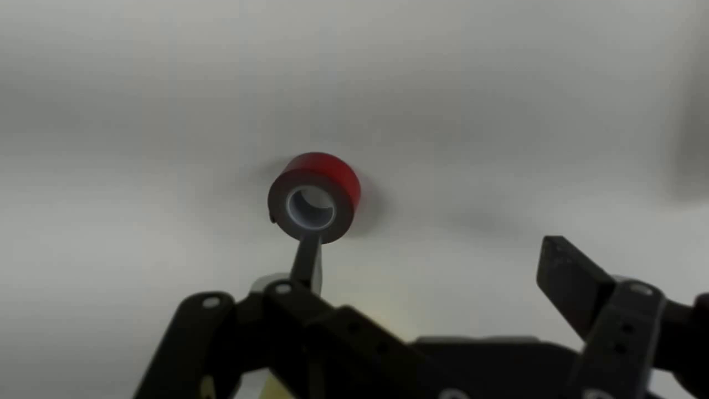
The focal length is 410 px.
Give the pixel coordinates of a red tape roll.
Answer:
[316, 190]

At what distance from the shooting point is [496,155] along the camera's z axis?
231mm

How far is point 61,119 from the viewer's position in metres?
0.268

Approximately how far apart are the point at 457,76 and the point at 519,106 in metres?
0.037

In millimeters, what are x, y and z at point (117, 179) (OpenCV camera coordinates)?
(-167, -16, 285)

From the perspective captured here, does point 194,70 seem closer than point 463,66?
No

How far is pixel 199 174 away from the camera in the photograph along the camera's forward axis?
0.890ft

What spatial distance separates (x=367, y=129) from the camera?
23.7 centimetres

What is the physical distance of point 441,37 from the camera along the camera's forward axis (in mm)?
201

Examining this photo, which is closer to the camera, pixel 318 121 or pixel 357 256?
pixel 318 121

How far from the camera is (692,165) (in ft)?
0.704

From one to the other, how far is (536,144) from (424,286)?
0.401 ft

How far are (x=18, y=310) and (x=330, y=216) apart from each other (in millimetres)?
337

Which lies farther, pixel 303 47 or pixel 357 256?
pixel 357 256

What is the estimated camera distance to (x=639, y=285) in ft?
0.383

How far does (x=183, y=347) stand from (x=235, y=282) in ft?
0.764

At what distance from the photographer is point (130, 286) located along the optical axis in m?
0.337

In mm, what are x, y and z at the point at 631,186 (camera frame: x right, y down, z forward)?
(153, -8, 226)
